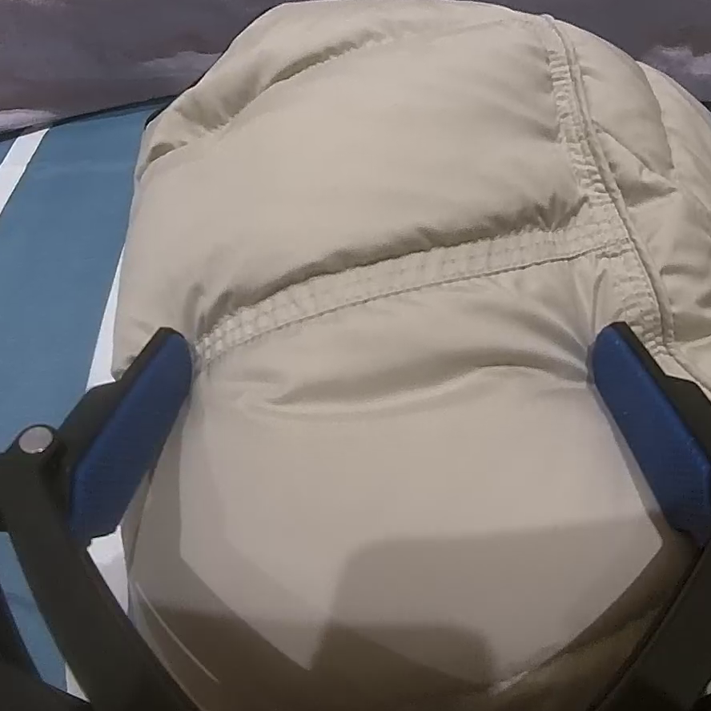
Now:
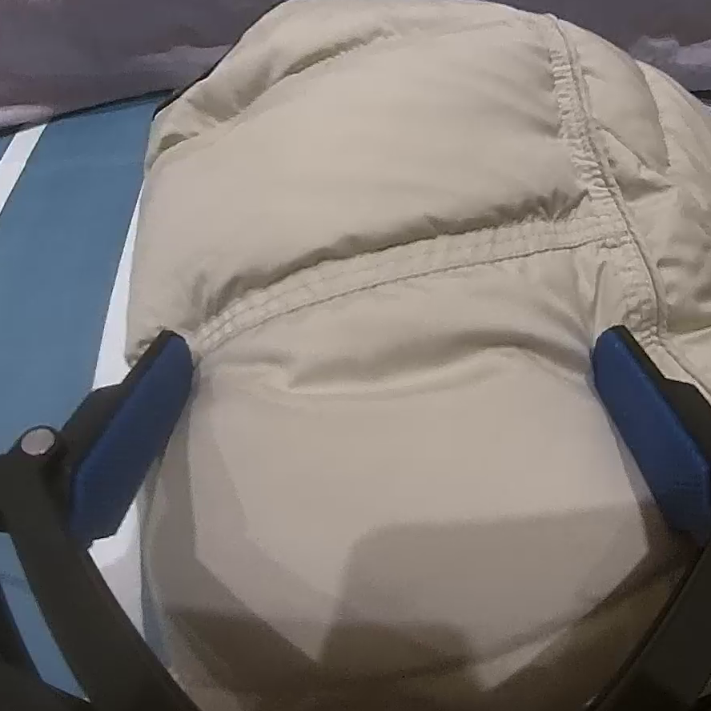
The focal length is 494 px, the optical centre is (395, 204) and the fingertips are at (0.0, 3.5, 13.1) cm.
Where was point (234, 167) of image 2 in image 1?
[229, 175]
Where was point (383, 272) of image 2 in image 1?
[375, 287]
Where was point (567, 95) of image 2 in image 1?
[565, 97]
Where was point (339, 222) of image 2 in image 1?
[330, 236]
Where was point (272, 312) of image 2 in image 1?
[262, 329]
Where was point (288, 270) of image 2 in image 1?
[277, 286]
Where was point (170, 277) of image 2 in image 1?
[161, 291]
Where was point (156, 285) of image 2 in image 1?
[146, 299]
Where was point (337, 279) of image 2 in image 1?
[327, 295]
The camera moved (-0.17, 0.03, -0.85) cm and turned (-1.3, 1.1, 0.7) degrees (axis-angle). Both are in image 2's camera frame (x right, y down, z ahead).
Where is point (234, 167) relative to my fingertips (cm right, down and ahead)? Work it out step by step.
In image 1: (229, 175)
Lens distortion: small
With the camera's turn undone = (229, 175) rotated by (1.3, -1.1, -0.7) degrees = (218, 166)
Parallax in x = 218 - 234 = -16 px
Pixels from centre = 218 - 395 = -177 px
Depth = (focal length × move right - pixels from centre × move ahead) / parallax = (494 × (-0.17) - (-177) × (-0.85)) / (-16) = (-83.98 - 150.45) / (-16) = -234.43 / (-16) = 14.7 cm
Right of the camera ≈ -5.0 cm
Down from the camera ≈ -1.1 cm
From the fingertips = (right, down, depth) - fingertips = (-5.0, -1.1, 14.7) - (0.0, 3.5, 13.1) = (-5.0, -4.6, 1.6) cm
Between the fingers? no
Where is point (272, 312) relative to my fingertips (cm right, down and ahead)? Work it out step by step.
In image 1: (262, 329)
Lens distortion: too large to triangulate
Depth by eye ≈ 11.6 cm
Right of the camera = (x - centre x) × depth / focal length = (272 - 395) × 11.6 / 494 = -2.9 cm
Down from the camera = (y - centre y) × depth / focal length = (312 - 204) × 11.6 / 494 = 2.5 cm
From the fingertips = (right, down, depth) - fingertips = (-2.9, 2.5, 11.6) - (0.0, 3.5, 13.1) = (-2.9, -1.0, -1.5) cm
Between the fingers? maybe
